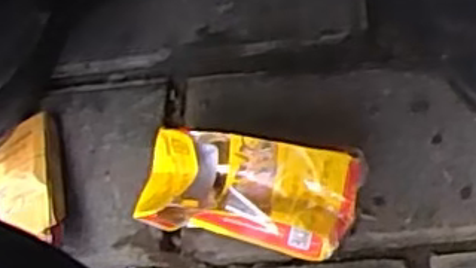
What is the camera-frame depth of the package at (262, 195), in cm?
43.7
